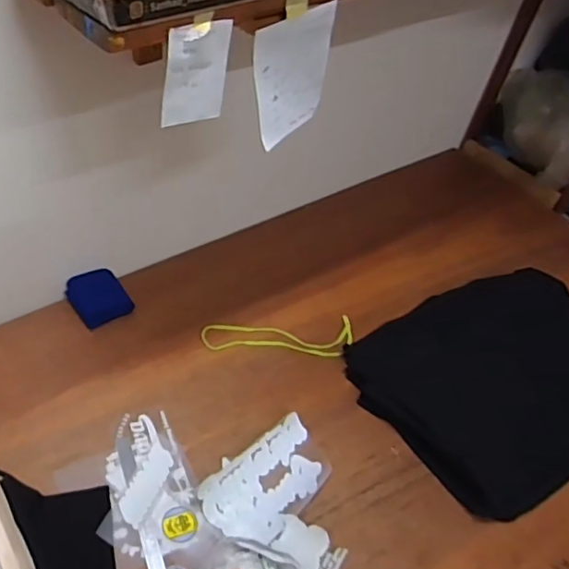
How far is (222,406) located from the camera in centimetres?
102.4

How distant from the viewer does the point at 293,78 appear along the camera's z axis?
2.312 feet

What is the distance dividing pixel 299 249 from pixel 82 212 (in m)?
0.521

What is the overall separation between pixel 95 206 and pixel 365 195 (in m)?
0.679

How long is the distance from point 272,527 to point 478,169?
1.122 meters

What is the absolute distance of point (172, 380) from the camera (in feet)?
3.378

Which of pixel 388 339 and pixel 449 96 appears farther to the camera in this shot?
pixel 449 96

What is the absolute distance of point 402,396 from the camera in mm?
1064

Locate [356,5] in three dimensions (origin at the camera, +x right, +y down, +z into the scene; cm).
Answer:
(15.9, -69.3, 149.4)

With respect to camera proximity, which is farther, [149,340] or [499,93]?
[499,93]

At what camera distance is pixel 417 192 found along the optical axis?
1510 mm

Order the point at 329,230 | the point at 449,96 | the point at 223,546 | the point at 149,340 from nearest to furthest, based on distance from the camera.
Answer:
the point at 223,546 < the point at 149,340 < the point at 329,230 < the point at 449,96

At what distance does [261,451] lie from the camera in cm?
95.8

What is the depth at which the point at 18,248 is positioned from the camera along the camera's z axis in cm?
101.0

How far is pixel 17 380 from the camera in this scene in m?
0.962

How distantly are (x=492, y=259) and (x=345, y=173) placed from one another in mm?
463

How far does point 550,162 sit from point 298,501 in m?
1.098

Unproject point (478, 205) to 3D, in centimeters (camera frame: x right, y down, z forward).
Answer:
(45.9, -19.1, 152.6)

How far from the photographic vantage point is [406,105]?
1.660 m

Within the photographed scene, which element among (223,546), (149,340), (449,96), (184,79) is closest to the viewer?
(184,79)

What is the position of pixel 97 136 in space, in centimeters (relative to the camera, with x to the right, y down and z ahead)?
(-36.3, -28.5, 103.7)

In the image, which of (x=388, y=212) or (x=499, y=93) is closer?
(x=388, y=212)

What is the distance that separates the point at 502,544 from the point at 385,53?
119.9 cm
